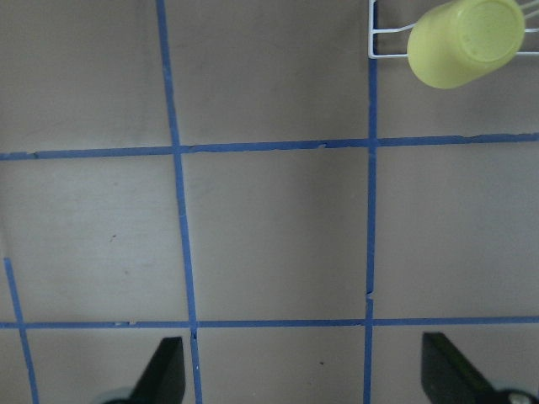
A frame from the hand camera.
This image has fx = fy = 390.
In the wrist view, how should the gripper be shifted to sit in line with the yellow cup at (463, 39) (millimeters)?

Right by 132 millimeters and up by 164 millimeters.

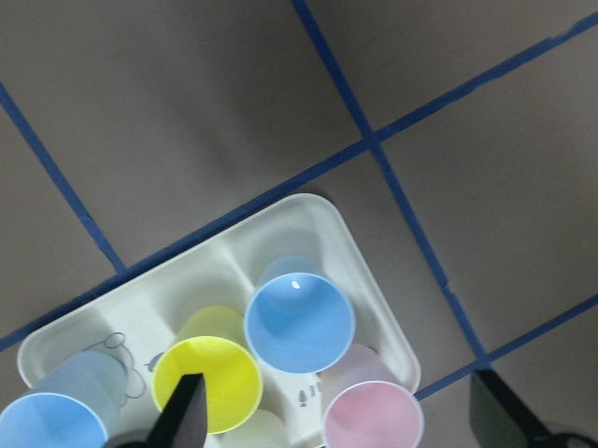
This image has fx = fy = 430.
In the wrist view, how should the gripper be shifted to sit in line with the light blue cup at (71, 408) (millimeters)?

Left by 185 millimeters and down by 96 millimeters.

